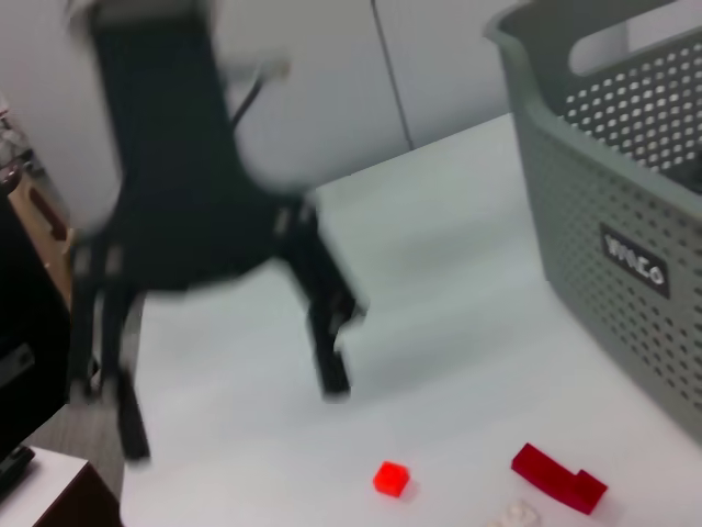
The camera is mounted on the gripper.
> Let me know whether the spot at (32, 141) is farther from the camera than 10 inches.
Yes.
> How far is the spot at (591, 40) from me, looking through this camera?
Approximately 30.9 inches.
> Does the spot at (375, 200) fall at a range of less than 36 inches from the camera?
Yes.
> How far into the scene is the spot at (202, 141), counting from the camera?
Approximately 12.8 inches.
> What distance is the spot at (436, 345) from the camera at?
Approximately 19.1 inches.
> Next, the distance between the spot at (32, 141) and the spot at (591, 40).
Approximately 25.0 inches.
